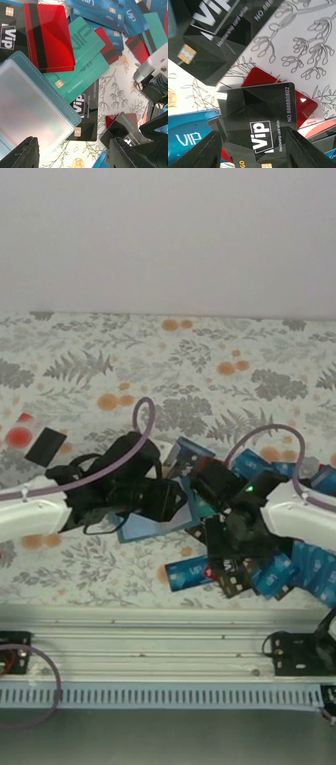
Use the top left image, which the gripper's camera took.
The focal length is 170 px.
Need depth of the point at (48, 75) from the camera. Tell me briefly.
20.6 cm, roughly.
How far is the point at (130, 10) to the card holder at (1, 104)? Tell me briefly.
Around 25.1 cm.
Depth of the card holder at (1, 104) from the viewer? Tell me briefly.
15.9 cm, roughly.
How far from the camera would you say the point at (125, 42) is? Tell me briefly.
The point at (125, 42) sits about 27.9 cm away.
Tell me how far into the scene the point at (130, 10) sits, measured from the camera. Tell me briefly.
The camera is 29.5 cm from the point at (130, 10).
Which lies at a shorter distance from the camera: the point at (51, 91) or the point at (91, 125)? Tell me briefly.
The point at (51, 91) is in front.
